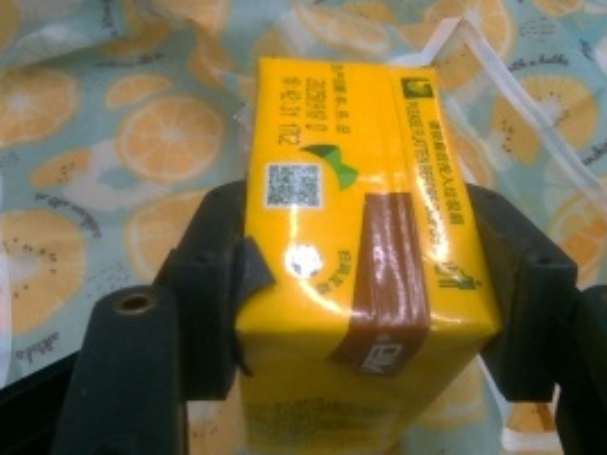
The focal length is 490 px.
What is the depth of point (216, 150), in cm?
22.2
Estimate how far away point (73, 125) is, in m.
0.226
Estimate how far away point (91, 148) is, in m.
0.219
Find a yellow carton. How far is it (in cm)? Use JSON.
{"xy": [368, 324], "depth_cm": 7.3}
